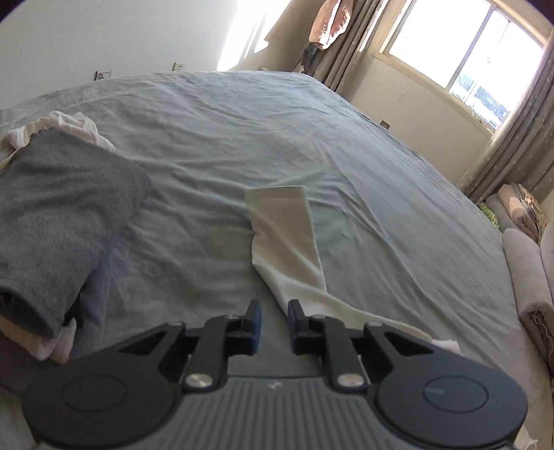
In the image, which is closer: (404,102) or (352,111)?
(352,111)

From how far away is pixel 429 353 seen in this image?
0.069 meters

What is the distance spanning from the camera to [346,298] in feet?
1.046

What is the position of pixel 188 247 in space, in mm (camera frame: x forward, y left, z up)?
(278, 96, -4)

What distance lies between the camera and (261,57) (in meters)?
1.737

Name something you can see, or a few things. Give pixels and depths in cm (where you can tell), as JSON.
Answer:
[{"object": "white garment", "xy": [291, 242], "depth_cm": 32.4}, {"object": "grey bedsheet", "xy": [242, 132], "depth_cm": 51.8}, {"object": "window", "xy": [464, 52]}]

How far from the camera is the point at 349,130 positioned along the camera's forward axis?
0.867 metres

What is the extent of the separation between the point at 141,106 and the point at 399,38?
96.87 inches

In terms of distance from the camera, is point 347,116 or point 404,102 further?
point 404,102

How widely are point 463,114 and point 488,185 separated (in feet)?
2.160

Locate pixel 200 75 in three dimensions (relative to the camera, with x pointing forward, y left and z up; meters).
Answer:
(0.686, 0.241, 0.549)

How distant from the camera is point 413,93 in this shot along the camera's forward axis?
177.3cm

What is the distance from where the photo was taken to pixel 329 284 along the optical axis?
1.058ft

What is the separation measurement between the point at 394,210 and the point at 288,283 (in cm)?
39.9

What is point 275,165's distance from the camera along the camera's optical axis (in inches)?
18.46

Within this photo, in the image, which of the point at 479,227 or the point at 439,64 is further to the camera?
the point at 439,64

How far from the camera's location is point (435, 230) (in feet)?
1.945

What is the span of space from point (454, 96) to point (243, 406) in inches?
104.33
